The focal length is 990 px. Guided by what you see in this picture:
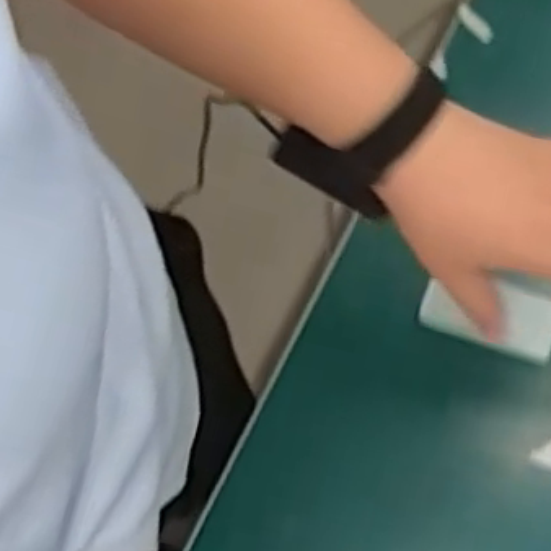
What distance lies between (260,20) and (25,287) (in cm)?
23.1

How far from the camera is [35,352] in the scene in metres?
0.29

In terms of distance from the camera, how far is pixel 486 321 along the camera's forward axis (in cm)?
52.8

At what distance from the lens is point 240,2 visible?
18.20 inches

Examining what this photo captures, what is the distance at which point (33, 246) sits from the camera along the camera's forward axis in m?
0.28

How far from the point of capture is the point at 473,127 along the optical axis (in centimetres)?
49.2

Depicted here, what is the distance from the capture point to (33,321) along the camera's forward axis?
0.28m

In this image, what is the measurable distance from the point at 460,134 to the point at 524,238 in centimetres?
6.0

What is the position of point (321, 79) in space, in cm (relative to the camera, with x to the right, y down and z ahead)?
(2.2, -9.2, 47.1)

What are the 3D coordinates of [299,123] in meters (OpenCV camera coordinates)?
(0.012, -0.074, 0.487)

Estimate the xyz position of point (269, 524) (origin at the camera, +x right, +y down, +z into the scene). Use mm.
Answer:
(-3, 167, 669)

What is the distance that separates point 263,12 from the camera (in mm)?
462

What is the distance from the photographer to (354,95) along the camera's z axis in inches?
18.66

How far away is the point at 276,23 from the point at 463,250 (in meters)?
0.14

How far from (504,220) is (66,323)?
0.25 meters

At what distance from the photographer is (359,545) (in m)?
0.66

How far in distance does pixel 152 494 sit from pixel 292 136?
0.19 m
